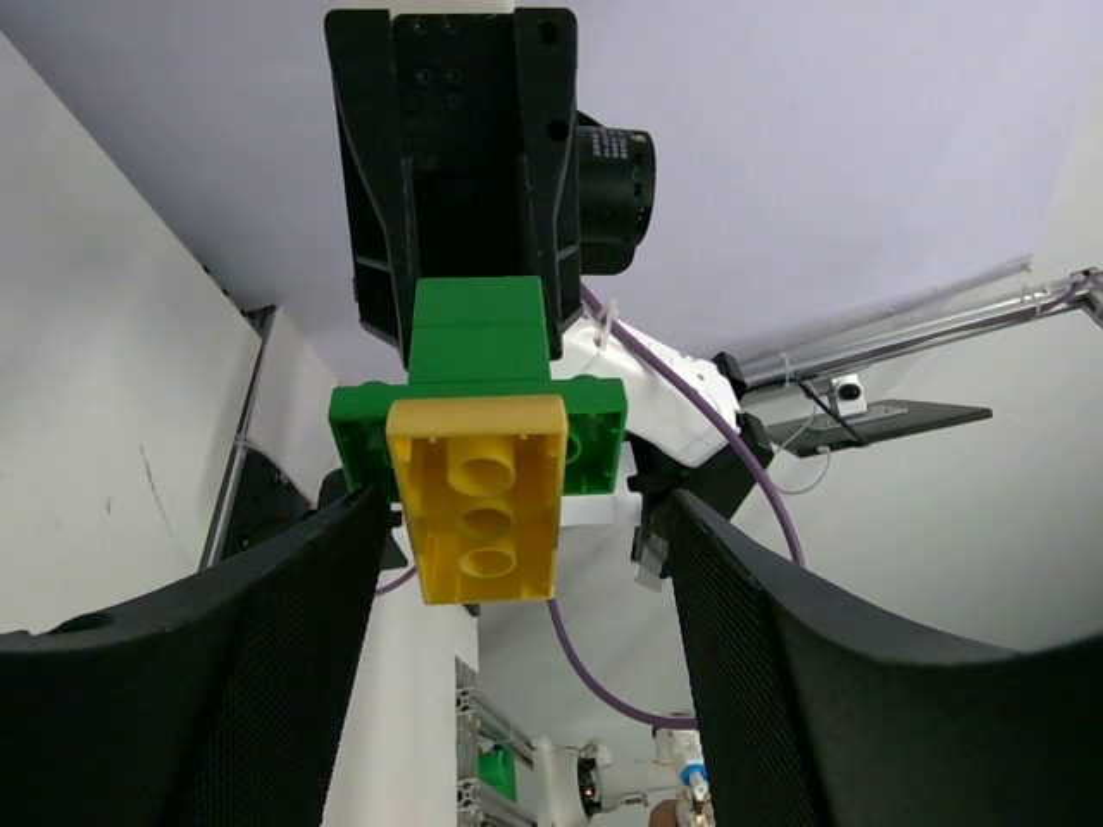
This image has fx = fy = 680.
- What's the yellow lego at [479, 491]'s width in cm?
- 3.1 cm
